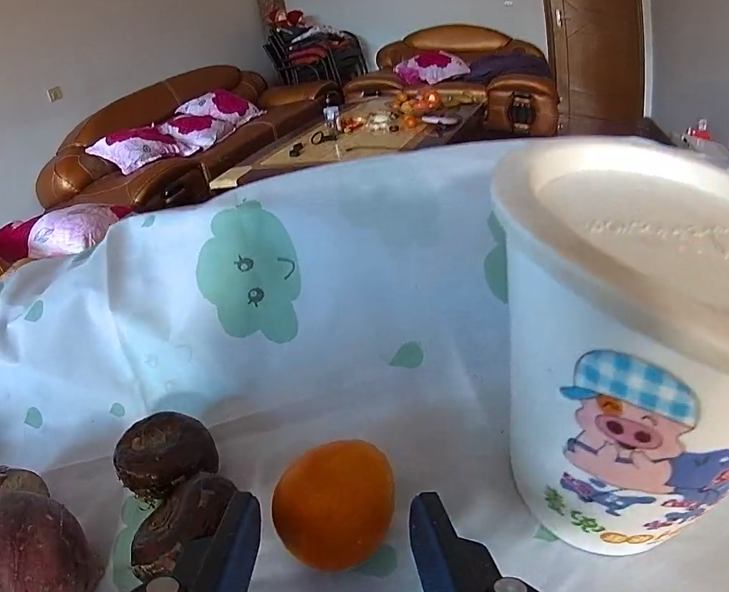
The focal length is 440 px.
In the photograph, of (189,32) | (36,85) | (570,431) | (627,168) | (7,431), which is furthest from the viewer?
(189,32)

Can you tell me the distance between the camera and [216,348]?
0.588 ft

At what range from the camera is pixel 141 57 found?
2588 mm

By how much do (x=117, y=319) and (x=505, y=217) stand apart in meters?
0.171

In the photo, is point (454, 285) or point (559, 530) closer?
point (559, 530)

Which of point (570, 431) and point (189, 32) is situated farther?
point (189, 32)

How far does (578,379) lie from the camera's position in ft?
0.248

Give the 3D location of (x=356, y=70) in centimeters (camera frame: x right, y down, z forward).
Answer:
(-3.1, -211.8, 371.3)

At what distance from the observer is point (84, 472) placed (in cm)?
15.6

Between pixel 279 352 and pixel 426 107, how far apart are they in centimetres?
187.6

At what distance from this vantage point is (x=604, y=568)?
101 millimetres

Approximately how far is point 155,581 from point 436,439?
0.358 ft

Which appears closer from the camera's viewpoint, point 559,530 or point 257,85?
point 559,530

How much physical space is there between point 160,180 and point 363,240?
1988mm

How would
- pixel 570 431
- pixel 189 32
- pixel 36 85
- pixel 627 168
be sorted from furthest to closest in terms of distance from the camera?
pixel 189 32 > pixel 36 85 > pixel 627 168 > pixel 570 431

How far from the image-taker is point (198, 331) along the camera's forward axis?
0.179 metres

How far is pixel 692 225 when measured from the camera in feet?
0.277

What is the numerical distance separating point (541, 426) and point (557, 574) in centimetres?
5.3

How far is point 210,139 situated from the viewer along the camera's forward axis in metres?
2.343

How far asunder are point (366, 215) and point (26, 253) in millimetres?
1381

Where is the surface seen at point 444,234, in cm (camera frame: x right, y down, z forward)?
(3.4, -2.7, 18.5)

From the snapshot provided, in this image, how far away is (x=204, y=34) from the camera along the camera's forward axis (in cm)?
309.2

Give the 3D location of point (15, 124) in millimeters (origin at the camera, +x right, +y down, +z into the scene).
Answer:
(-1963, -1162, 1843)
